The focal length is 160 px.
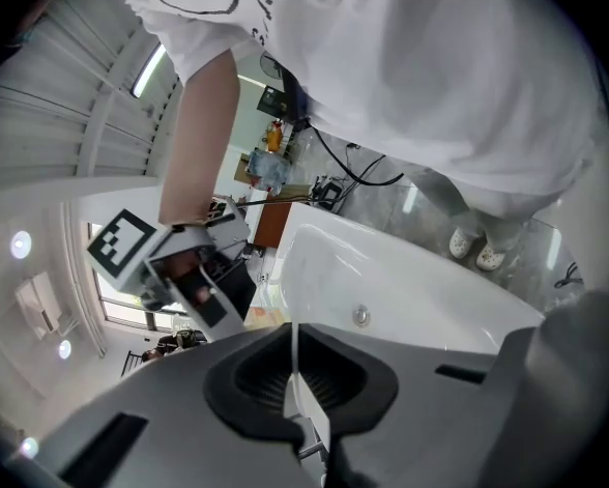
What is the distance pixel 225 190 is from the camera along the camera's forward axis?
3.136 metres

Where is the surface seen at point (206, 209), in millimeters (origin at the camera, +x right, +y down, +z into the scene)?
(-116, -42, 165)

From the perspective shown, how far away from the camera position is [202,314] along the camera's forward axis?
0.326ft

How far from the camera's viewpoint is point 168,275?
3.78 inches

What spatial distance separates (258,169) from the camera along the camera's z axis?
286.7 cm

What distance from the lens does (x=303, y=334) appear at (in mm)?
92

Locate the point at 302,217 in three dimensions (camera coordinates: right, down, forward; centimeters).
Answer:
(-0.4, -8.3, 47.5)

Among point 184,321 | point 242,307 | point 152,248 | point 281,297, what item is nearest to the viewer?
point 152,248

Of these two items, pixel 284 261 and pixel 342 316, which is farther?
pixel 284 261

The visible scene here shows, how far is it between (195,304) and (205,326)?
0.020m

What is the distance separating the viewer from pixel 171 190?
134 millimetres

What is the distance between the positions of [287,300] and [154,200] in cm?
381.8

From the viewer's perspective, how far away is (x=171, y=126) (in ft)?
7.251

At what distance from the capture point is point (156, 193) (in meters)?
2.427

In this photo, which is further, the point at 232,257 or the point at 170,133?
the point at 170,133

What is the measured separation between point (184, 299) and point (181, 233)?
0.054 meters

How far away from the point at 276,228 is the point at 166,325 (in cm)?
558.8

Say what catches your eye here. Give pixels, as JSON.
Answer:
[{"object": "plate", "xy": [296, 351]}]
